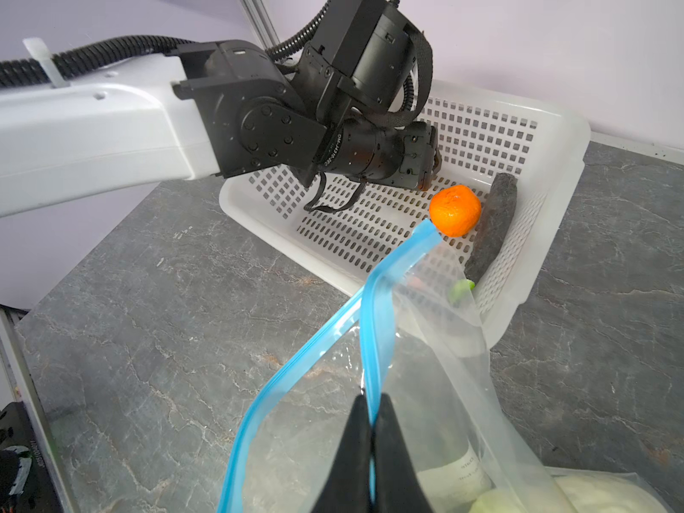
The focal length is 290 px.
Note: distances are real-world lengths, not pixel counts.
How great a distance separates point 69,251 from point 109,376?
0.315 meters

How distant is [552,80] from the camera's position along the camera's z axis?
0.364m

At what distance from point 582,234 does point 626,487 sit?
0.228m

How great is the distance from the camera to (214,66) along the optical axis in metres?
0.186

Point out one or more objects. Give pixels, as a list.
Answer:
- zipper (372, 338)

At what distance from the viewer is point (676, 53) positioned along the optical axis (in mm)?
266

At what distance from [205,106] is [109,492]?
0.427m

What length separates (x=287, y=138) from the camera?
198 millimetres

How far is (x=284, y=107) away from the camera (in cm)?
18.5

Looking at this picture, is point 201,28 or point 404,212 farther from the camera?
point 201,28

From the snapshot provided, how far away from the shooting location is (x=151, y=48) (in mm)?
186

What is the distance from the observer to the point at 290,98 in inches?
7.39

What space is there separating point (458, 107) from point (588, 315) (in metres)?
0.257

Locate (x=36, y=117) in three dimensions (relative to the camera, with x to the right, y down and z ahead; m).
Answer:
(-0.143, -0.062, 0.149)

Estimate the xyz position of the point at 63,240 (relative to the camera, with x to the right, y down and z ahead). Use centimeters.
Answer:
(-52.1, -3.0, 60.0)

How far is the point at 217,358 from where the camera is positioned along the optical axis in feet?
1.292

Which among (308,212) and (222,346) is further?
(308,212)

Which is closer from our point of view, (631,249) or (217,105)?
(217,105)
